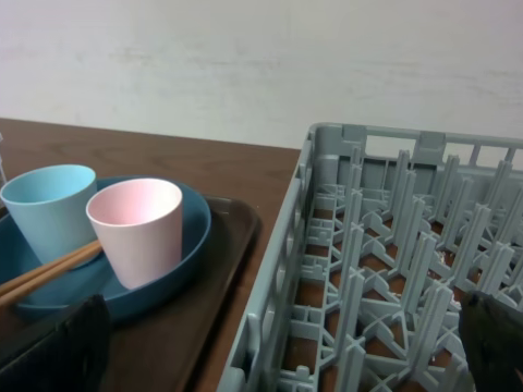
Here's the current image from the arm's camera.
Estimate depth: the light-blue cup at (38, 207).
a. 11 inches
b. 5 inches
a
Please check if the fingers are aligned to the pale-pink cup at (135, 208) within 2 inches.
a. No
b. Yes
a
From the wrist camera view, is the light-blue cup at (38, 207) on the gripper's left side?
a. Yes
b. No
a
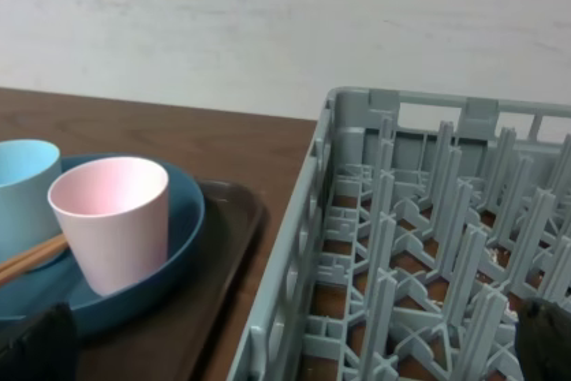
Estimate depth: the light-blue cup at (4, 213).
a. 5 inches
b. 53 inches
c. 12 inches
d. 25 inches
c
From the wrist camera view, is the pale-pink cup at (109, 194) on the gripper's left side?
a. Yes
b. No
a
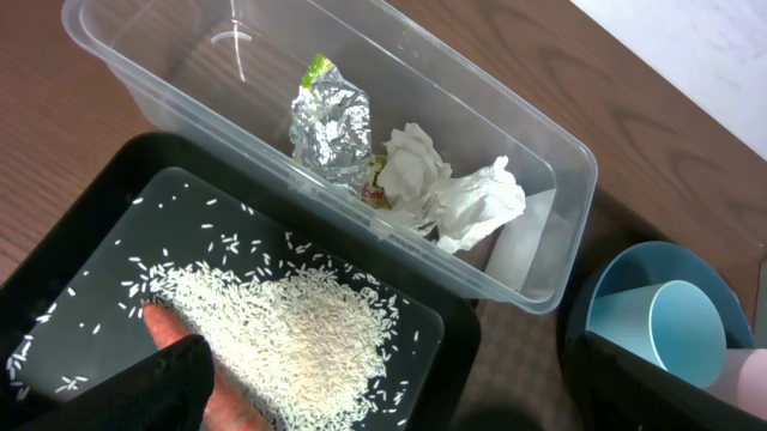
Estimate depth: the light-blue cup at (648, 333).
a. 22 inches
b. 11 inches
b
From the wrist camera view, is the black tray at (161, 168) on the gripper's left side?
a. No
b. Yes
b
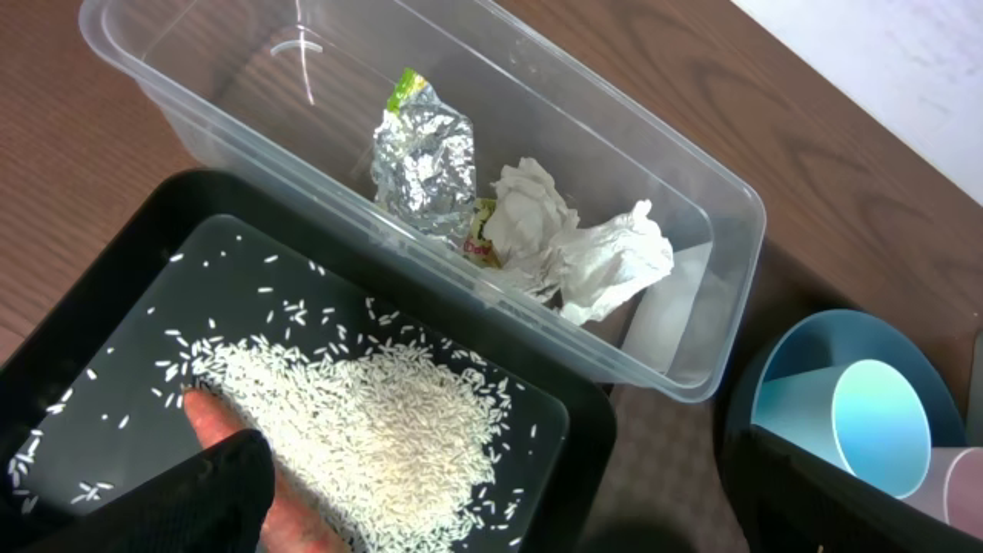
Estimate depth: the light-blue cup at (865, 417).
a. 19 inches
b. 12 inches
b
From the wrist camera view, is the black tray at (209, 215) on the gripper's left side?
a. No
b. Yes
b
